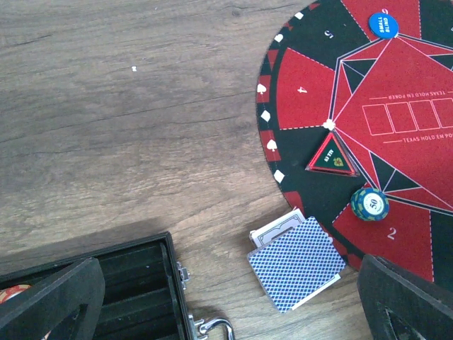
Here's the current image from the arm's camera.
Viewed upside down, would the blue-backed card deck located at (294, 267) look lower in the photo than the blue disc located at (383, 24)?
no
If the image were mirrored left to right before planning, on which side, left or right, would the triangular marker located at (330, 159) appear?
left
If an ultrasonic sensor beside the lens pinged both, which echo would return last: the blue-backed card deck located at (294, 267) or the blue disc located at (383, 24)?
the blue disc
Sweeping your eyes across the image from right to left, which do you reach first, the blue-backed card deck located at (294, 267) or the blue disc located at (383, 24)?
the blue disc
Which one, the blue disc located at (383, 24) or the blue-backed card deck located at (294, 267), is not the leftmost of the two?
the blue disc
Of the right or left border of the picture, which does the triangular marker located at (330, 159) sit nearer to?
right
